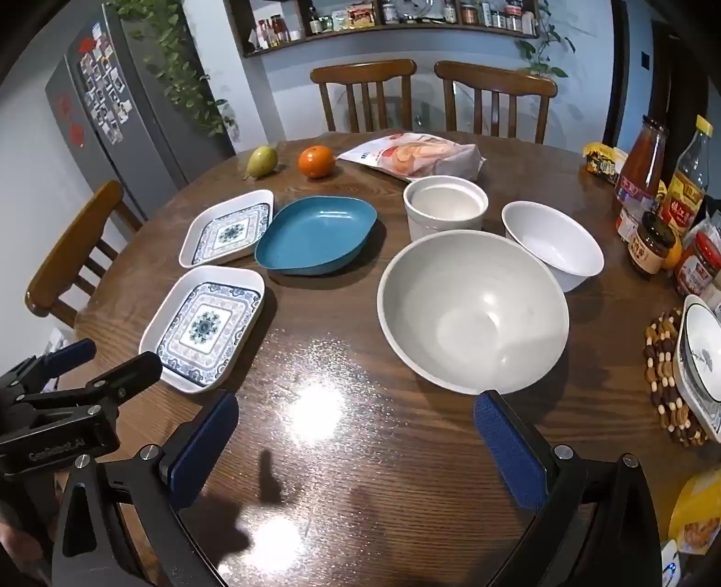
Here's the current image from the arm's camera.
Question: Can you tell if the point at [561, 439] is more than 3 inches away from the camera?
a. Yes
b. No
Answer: a.

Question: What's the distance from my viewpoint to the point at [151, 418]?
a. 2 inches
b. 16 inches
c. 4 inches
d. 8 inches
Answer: d.

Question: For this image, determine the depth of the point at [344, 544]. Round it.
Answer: 5 inches

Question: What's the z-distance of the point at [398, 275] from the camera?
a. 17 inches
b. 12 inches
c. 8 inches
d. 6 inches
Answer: c.

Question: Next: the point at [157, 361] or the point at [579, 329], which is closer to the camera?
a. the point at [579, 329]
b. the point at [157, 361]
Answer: b.

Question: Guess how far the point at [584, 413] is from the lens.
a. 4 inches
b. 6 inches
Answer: b.

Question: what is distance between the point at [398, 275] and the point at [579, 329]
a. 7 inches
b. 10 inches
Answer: a.

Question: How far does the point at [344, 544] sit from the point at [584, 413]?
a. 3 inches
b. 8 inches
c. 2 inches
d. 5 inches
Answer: b.

